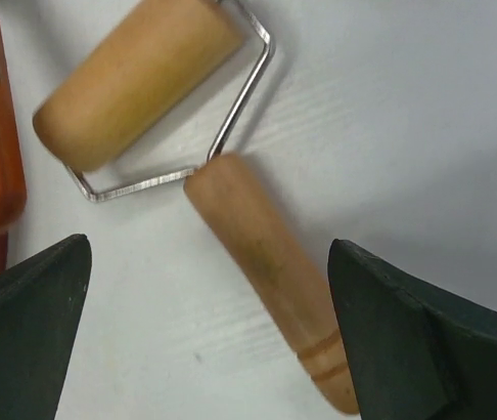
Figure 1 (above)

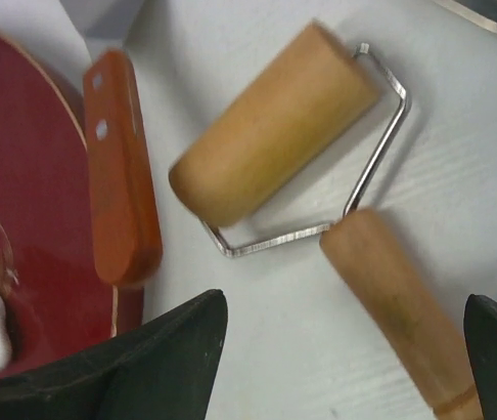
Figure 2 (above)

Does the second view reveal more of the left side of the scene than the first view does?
Yes
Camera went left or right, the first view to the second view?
Left
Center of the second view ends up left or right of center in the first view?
Left
